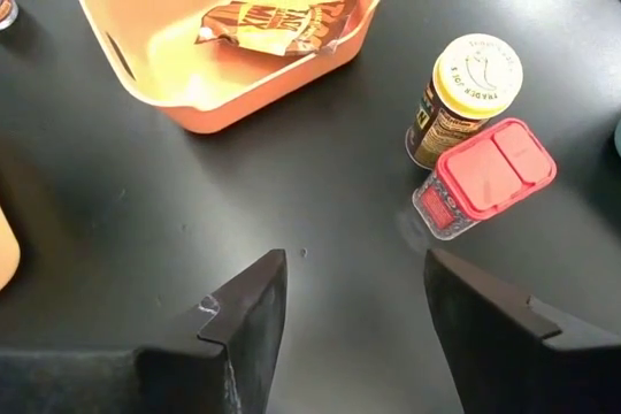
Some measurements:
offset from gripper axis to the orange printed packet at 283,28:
Left 50 mm / up 83 mm.
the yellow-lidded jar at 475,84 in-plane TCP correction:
Right 70 mm / up 45 mm.
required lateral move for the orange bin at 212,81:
Left.
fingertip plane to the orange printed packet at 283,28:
236 mm.
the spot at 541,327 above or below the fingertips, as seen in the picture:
Below.
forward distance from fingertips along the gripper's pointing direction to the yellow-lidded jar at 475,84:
124 mm.
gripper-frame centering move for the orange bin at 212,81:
Left 117 mm / up 41 mm.
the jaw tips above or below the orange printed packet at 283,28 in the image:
Below.
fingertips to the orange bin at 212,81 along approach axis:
251 mm.
